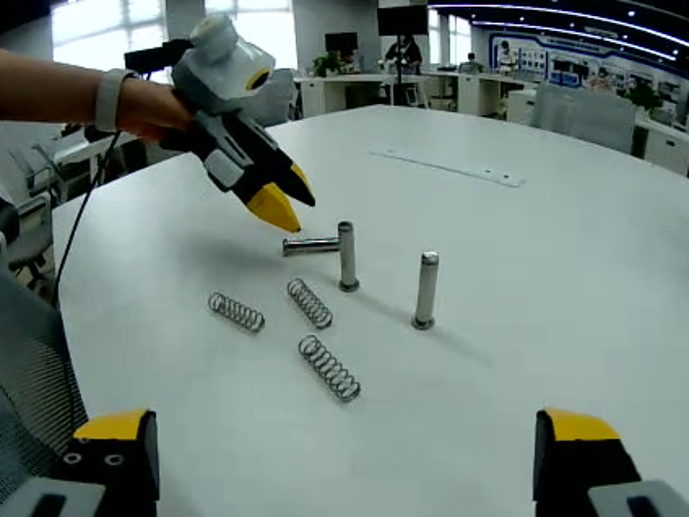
Operator: What's the z-distance of the spot at column 202, row 447 from the camera? Tell me briefly.
Robot: It's 16.8 cm away.
Operator: Which is closest to the camera between the spot at column 106, row 234 and the spot at column 559, row 184? Tell me briefly.
Robot: The spot at column 106, row 234, by the look of it.
Operator: Next: the spot at column 463, row 116 or the spot at column 179, row 438, which is closer to the camera? Tell me briefly.
Robot: Closer: the spot at column 179, row 438
